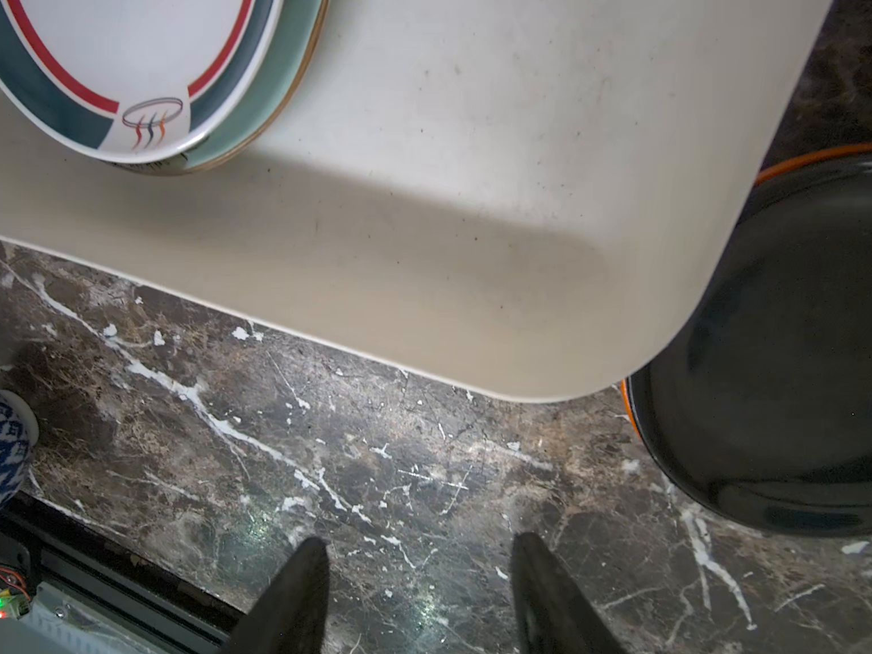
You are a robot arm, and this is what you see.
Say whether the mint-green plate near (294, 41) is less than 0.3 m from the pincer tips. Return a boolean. True
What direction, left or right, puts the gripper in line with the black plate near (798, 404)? right
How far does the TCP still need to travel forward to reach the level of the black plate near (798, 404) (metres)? 0.083
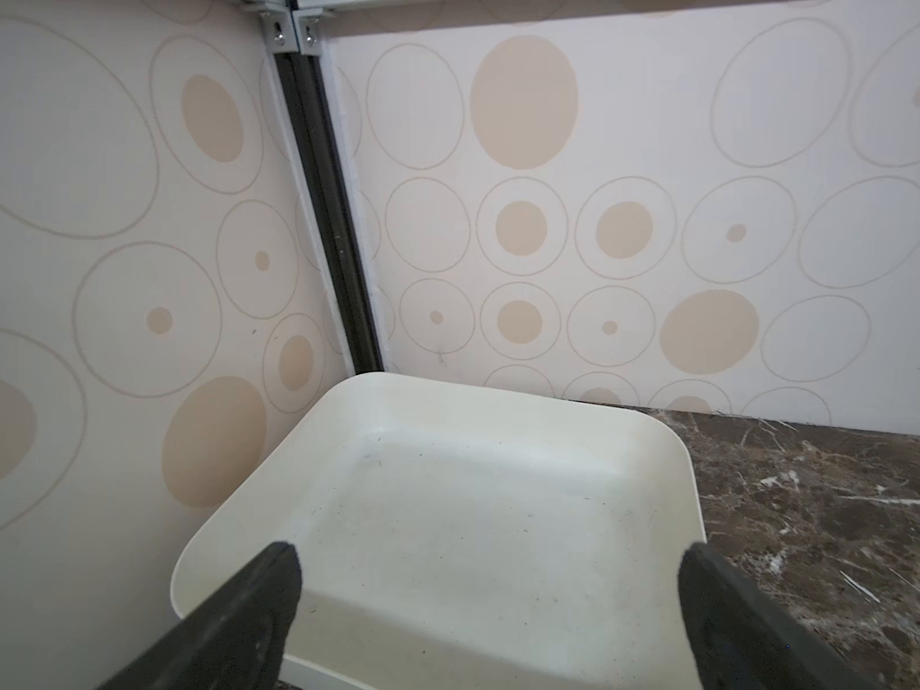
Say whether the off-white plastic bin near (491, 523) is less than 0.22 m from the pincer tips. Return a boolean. False
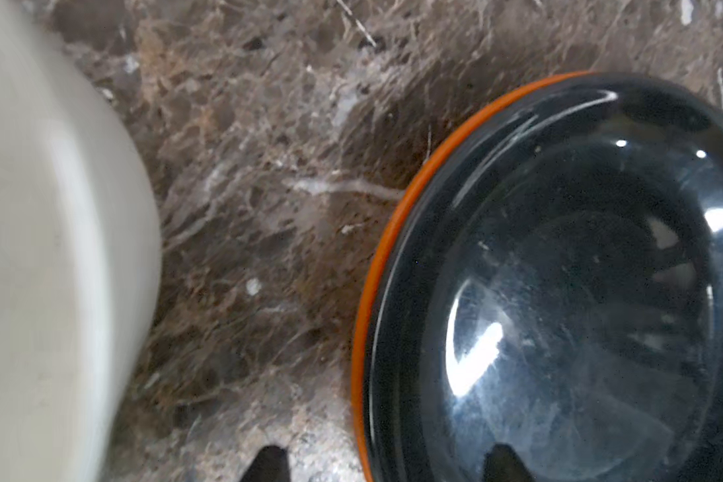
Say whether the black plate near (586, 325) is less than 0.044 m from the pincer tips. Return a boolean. False
